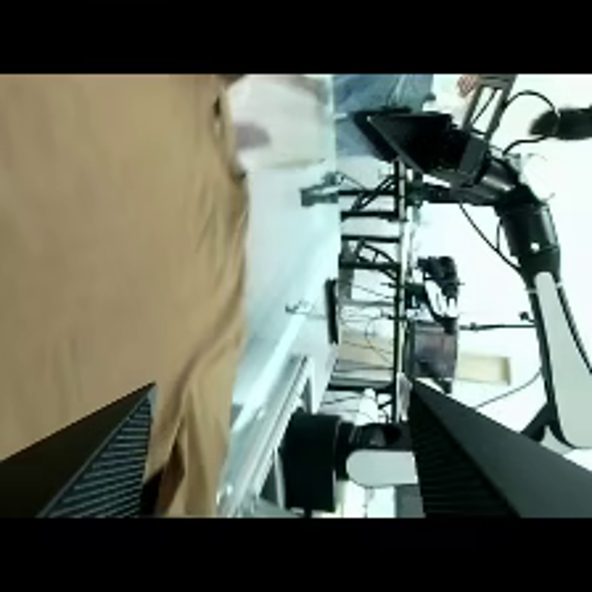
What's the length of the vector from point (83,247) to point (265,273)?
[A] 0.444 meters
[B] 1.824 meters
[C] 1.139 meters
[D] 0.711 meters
A
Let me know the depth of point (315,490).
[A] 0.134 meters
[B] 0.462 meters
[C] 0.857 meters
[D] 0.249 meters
C
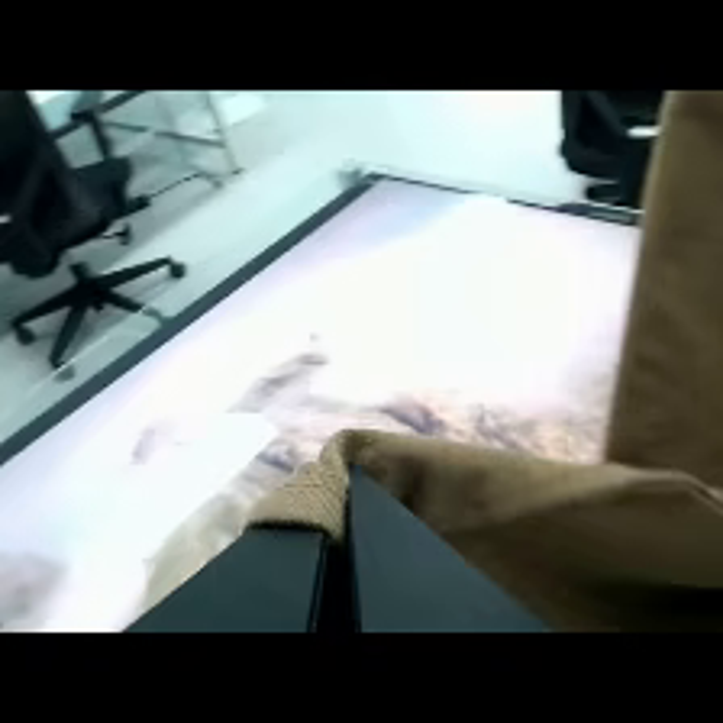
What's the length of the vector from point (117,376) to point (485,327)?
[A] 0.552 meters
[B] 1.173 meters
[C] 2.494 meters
A
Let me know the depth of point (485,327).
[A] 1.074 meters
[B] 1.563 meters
A
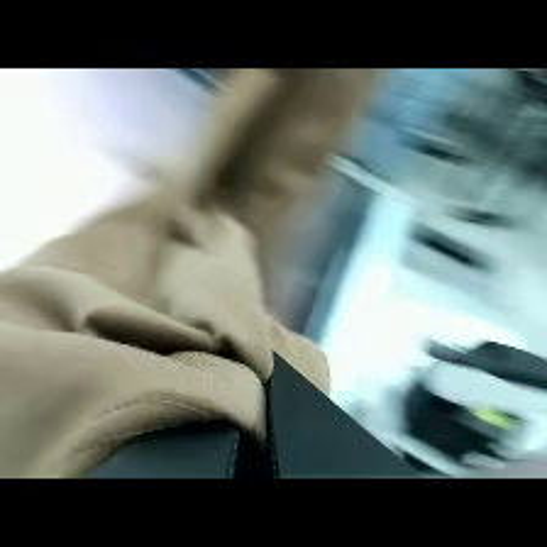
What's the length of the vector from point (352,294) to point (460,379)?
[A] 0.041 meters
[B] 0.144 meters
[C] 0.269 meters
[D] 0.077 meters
C
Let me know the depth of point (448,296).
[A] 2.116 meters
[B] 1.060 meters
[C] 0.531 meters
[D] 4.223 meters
B
